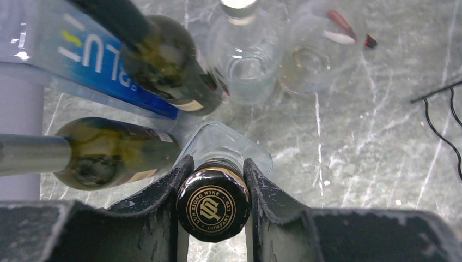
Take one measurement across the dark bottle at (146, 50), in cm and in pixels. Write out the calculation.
True span ≈ 6.8 cm
Endpoints: (123, 69), (180, 24)
Apparent span = √((180 − 123)² + (69 − 24)²) = 73 px
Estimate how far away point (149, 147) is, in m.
0.293
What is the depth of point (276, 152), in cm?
39.1
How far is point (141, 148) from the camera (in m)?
0.274
